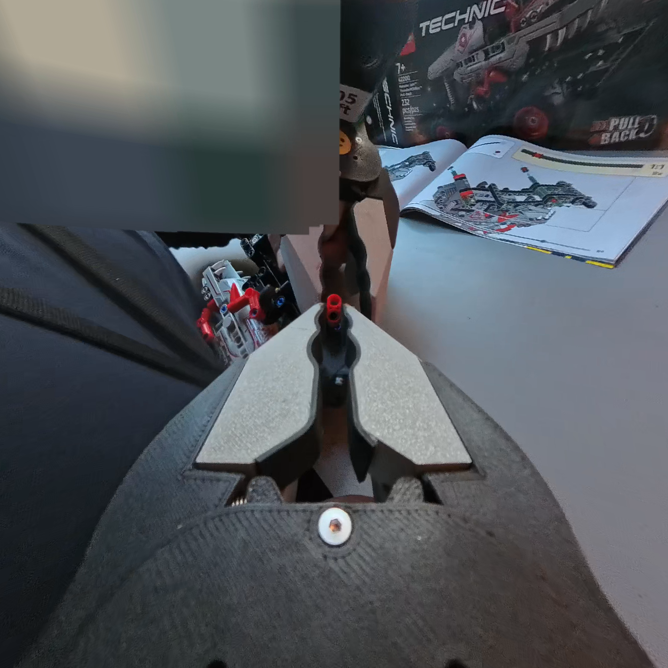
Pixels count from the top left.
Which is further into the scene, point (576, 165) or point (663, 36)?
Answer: point (576, 165)
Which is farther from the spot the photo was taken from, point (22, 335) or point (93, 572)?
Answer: point (22, 335)
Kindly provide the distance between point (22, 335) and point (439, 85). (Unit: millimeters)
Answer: 420
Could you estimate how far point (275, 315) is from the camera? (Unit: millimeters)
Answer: 185
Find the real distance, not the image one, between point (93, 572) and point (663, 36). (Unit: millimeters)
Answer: 393
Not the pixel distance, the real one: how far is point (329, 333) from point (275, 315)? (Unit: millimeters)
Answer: 64
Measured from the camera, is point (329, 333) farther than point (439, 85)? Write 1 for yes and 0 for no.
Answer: 0
